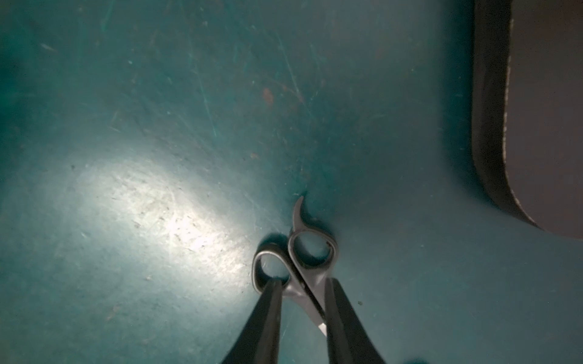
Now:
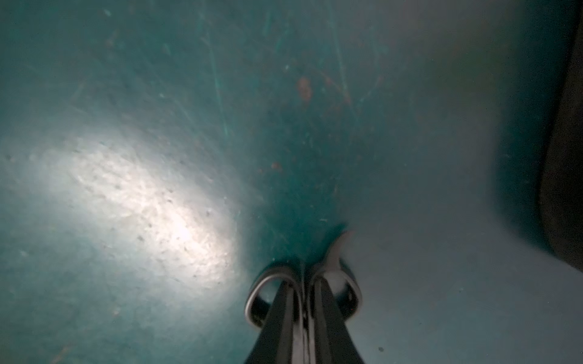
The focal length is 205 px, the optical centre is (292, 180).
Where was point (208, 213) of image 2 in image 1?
[208, 195]
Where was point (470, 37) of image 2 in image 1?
[390, 40]
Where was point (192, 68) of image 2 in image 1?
[187, 91]
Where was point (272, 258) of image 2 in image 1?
[260, 228]
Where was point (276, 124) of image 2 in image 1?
[250, 124]
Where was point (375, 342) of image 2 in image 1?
[354, 296]
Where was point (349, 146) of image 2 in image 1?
[308, 134]
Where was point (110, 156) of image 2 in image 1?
[137, 159]
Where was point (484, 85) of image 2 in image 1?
[409, 74]
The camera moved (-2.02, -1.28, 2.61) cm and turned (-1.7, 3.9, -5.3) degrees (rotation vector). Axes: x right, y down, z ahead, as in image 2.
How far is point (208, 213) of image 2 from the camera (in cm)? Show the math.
Same point in image 1: (208, 195)
Lens distortion: small
Without the rotation = (208, 195) rotated by (1.7, -3.9, 5.3) degrees = (191, 181)
Parallax in y = 181 − 213 = -32 px
Pixels from centre = 181 − 180 = 1 px
Depth = (focal length × move down − pixels from centre × move ahead) ÷ parallax = (205 × (-1.28) − 1 × 2.61) ÷ (-32) = (-262.4 − 2.61) ÷ (-32) = -265.01 ÷ (-32) = 8.3 cm
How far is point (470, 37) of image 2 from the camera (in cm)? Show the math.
Same point in image 1: (390, 40)
Lens distortion: small, but non-square pixels can throw off triangulation
Estimated depth ≈ 7.9 cm
